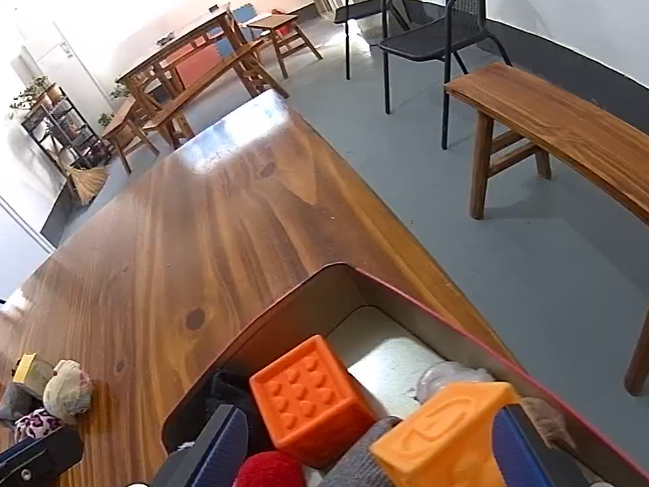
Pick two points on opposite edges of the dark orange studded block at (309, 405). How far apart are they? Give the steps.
True span ≈ 5.7 cm
Edge pixels: (270, 437), (349, 373)
Span in pixels = sqrt((349 - 270)^2 + (437 - 373)^2) = 102 px
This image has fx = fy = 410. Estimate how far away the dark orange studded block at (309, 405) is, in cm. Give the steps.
Depth = focal length * true span / span in pixels = 410 * 5.7 / 102 = 22.9 cm
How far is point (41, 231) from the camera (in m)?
2.47
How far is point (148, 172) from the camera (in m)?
0.68
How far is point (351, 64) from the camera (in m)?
2.46
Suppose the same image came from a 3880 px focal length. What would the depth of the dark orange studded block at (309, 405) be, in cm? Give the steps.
Depth = focal length * true span / span in pixels = 3880 * 5.7 / 102 = 216.8 cm
